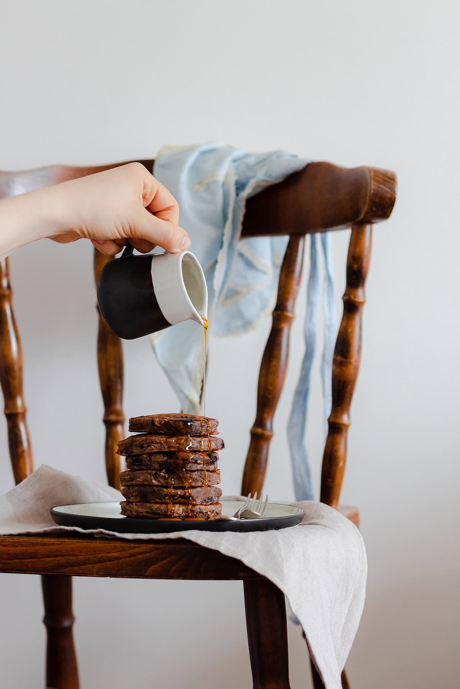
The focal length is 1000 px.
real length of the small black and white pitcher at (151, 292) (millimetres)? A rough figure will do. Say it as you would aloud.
Ninety-five millimetres
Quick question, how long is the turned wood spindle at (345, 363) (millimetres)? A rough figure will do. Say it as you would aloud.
Two hundred eighty-nine millimetres
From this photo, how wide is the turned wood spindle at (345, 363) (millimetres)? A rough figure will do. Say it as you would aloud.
Twenty-six millimetres
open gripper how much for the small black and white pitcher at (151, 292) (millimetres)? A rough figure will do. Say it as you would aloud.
Sixty-seven millimetres
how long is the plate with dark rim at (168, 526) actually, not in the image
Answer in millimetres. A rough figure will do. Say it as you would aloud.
One hundred ninety-six millimetres
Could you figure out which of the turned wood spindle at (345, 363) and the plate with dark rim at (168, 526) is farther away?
The turned wood spindle
